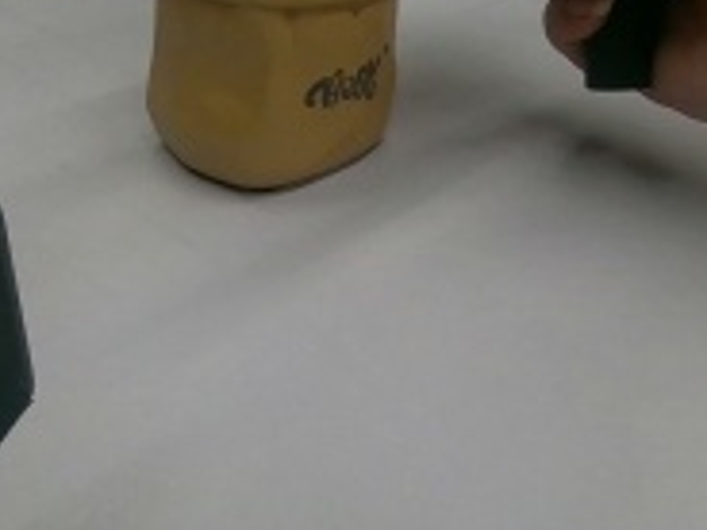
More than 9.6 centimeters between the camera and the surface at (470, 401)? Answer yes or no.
Yes
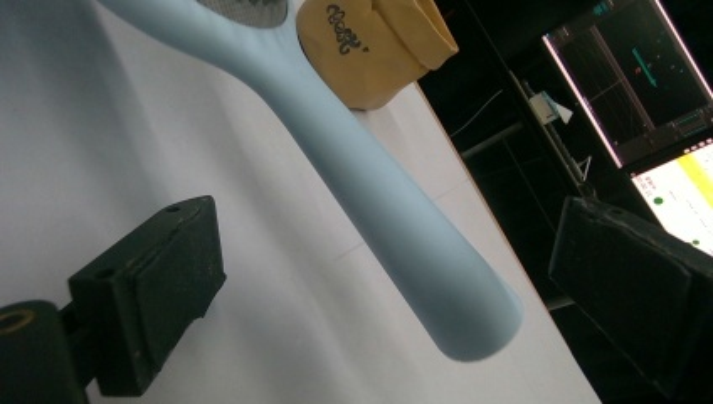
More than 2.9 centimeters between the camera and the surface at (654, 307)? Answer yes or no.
Yes
